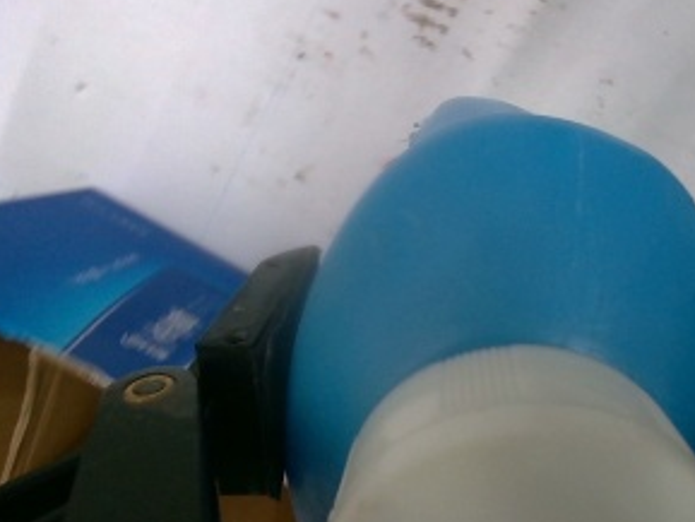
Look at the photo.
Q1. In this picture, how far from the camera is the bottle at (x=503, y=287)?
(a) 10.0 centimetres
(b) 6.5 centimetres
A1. (b) 6.5 centimetres

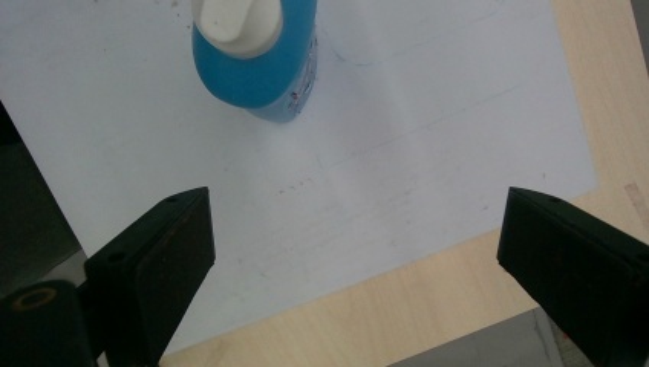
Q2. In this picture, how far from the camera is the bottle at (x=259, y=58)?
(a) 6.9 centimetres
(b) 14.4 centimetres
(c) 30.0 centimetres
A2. (b) 14.4 centimetres

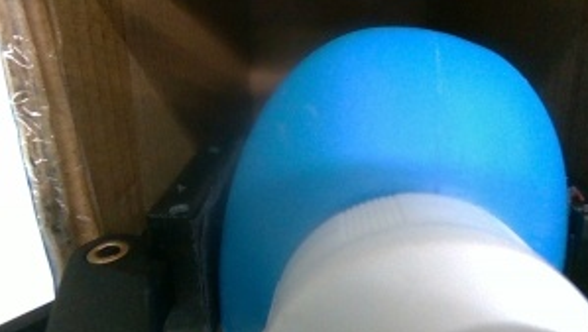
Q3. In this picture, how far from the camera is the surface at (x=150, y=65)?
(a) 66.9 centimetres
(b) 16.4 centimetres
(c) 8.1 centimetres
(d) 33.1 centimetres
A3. (c) 8.1 centimetres

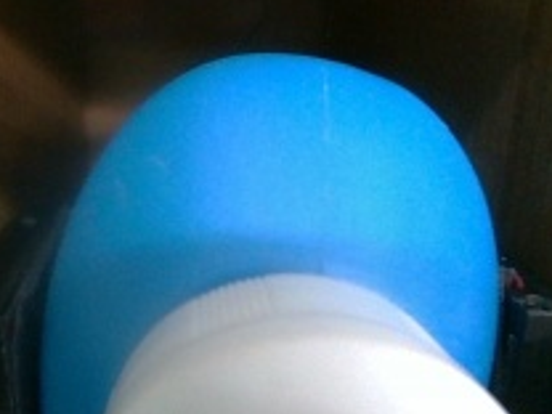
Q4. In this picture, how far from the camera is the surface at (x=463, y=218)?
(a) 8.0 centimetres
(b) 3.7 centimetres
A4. (a) 8.0 centimetres

